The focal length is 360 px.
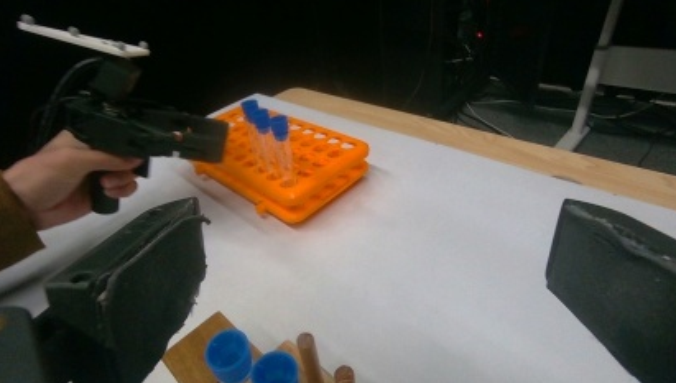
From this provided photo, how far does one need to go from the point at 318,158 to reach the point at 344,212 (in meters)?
0.065

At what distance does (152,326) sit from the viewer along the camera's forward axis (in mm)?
68

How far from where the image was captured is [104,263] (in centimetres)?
6.0

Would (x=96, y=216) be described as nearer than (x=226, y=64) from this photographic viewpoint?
Yes

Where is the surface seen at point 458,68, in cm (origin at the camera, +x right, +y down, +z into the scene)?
(60.6, -62.3, 179.6)

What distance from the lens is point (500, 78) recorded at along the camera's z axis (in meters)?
1.928

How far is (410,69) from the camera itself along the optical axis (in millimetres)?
1607

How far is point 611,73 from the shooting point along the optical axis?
139.7 centimetres

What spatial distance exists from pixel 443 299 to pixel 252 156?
0.829 ft

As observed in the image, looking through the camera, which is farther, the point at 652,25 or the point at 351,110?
the point at 652,25

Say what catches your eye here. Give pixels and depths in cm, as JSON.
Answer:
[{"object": "orange rack", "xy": [311, 171], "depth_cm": 37.0}]

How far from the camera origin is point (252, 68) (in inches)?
52.70

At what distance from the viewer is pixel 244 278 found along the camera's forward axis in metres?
0.325

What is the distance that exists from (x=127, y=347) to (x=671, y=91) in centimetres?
181.5

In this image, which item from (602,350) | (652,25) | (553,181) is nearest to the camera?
(602,350)

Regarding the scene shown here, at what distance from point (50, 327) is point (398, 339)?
239 millimetres

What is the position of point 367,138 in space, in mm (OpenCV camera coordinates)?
(42, -75, 508)

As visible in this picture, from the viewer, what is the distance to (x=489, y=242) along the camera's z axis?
0.325 metres
